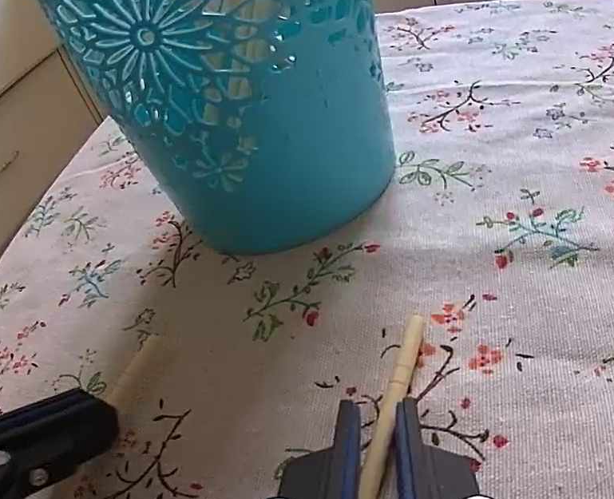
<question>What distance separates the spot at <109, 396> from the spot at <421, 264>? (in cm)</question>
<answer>12.3 cm.</answer>
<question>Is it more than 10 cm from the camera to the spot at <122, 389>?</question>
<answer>Yes.</answer>
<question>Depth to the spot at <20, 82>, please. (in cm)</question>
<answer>119.4 cm.</answer>
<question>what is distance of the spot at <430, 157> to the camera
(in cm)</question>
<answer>20.9 cm.</answer>
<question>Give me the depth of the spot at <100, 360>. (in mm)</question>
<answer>183 mm.</answer>
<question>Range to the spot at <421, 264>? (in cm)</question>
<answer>16.4 cm.</answer>
